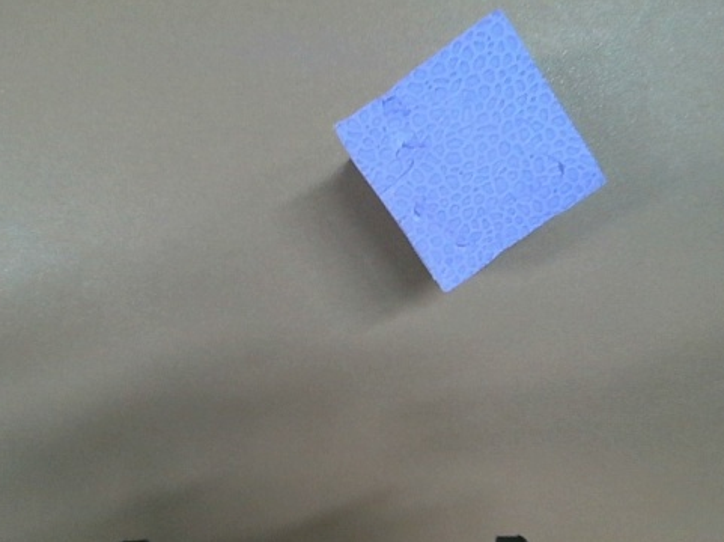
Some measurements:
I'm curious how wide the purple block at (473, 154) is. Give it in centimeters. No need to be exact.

Approximately 6 centimeters.

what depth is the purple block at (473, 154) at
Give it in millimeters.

164 millimeters.

